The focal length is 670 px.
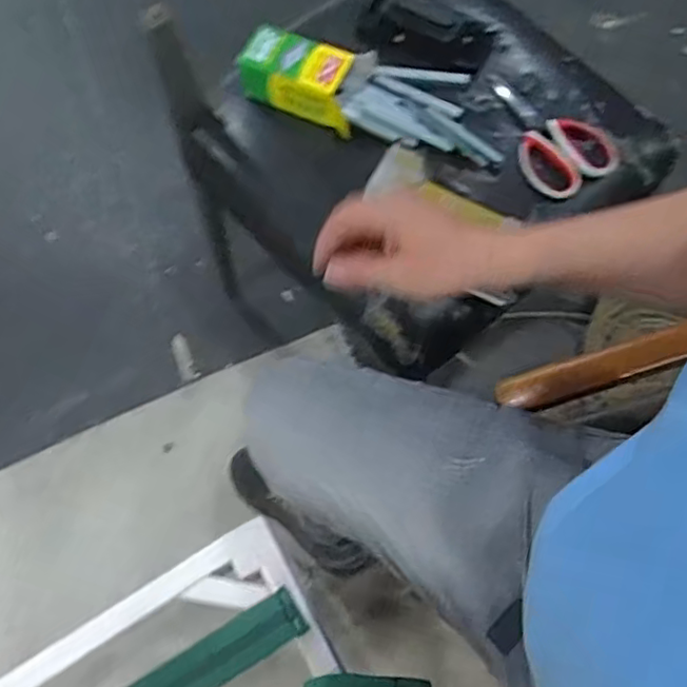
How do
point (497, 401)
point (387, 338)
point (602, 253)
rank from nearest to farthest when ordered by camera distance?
1. point (602, 253)
2. point (497, 401)
3. point (387, 338)

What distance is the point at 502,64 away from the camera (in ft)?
2.77

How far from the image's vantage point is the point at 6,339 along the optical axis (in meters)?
1.32

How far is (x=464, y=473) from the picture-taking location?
20.69 inches

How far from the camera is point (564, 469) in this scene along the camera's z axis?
494mm

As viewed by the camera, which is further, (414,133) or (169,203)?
(169,203)

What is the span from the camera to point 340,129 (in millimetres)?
816

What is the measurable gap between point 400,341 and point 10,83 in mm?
1281

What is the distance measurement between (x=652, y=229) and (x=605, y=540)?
243 millimetres

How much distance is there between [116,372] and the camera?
4.257ft

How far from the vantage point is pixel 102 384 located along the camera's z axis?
130.7 centimetres

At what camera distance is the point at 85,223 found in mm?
1376

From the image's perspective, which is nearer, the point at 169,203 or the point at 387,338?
the point at 387,338

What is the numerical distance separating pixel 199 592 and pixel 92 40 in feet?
4.21

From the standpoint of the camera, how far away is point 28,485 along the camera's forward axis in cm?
114.5

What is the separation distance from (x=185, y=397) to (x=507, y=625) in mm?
811

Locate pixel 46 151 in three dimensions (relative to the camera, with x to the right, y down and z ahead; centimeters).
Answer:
(-59.6, -38.4, 141.8)

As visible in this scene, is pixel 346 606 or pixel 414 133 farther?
pixel 346 606

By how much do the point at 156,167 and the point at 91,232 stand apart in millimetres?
227

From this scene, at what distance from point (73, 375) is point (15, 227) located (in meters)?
0.30

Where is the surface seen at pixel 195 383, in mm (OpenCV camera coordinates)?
(-260, 72, 1190)

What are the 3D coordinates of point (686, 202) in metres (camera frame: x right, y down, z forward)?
(0.245, -0.100, 0.473)

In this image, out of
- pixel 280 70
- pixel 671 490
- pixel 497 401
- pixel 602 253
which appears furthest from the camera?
pixel 280 70
